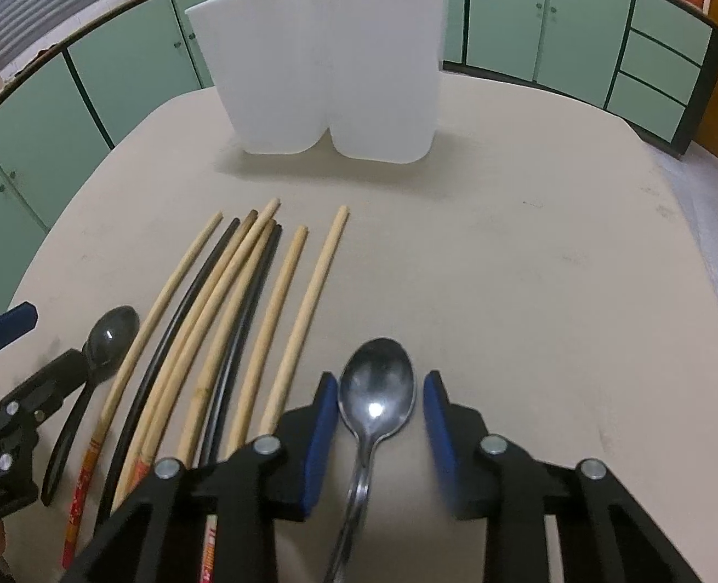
Now find how far the beige table located at column 545, row 282 is from the steel spoon located at column 378, row 387. Measure in centimetres.
9.6 cm

does the camera sit more than 20 cm from the beige table located at column 545, row 282
Yes or no?
no

how much further back is the spot at column 597, row 67 compared to the spot at column 199, row 524
Measure in centimetres.
89.6 cm

Figure out whether the spot at column 307, row 476 or the steel spoon located at column 378, row 387 is nearer the camera.
the spot at column 307, row 476

For this image, determine the depth of the spot at column 175, row 374. Measure in centimetres.
13.5 cm

quick q: the spot at column 659, row 209 under 7 cm from the cam? Yes or no?
no

